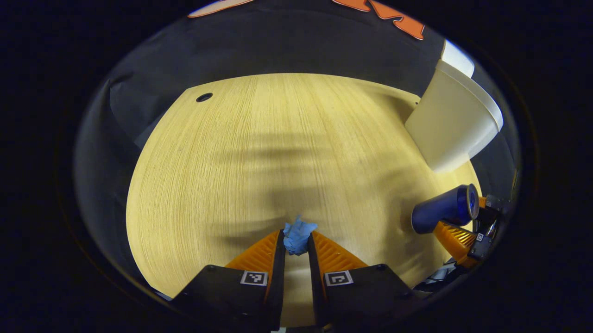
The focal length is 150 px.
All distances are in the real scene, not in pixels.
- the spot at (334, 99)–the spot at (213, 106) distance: 283 mm
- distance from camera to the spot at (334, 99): 311 mm
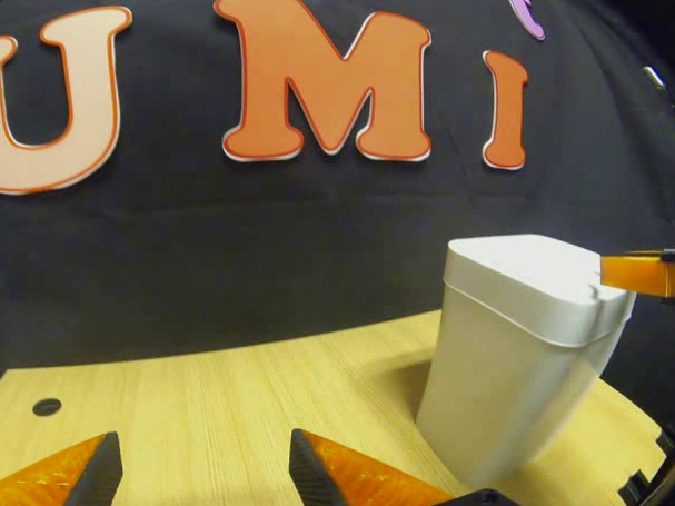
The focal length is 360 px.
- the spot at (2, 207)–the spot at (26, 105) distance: 169 mm
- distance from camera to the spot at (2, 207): 317 mm
